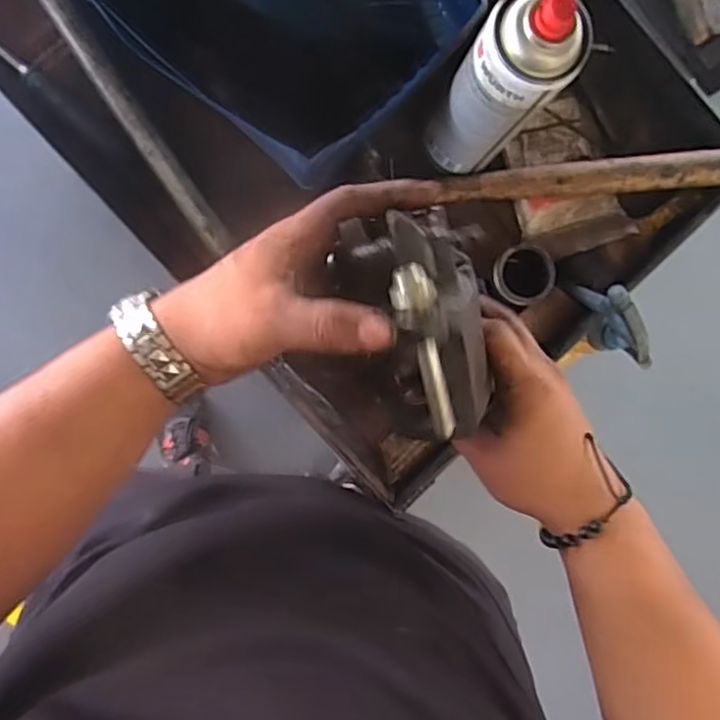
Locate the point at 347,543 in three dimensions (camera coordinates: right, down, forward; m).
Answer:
(-0.008, 0.112, 0.394)

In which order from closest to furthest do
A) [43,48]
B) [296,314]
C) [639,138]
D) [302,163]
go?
1. [296,314]
2. [302,163]
3. [43,48]
4. [639,138]

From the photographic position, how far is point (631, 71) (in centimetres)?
59.4

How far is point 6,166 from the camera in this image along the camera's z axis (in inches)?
56.42

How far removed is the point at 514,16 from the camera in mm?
390

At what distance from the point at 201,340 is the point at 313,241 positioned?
76mm

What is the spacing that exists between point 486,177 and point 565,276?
0.11m

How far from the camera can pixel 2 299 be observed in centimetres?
154.0

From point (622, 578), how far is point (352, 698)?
18.7 centimetres

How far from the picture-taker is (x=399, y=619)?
0.30 m

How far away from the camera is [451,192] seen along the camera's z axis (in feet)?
1.84

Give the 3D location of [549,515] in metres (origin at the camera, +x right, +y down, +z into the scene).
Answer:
(0.107, 0.088, 0.366)

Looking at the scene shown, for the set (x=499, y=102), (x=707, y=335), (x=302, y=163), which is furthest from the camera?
(x=707, y=335)

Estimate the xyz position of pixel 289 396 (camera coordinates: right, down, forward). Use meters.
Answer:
(-0.061, 0.031, 0.551)

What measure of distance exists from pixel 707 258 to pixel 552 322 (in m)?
1.41

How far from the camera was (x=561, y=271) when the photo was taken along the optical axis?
574mm

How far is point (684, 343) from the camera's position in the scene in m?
1.85

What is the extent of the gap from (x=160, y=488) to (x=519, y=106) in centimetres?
38.9

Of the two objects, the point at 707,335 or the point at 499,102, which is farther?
the point at 707,335

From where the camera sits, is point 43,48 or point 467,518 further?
point 467,518

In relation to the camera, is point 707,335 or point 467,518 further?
point 707,335

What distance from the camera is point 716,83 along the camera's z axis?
4.581ft

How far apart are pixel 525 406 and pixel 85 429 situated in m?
0.23
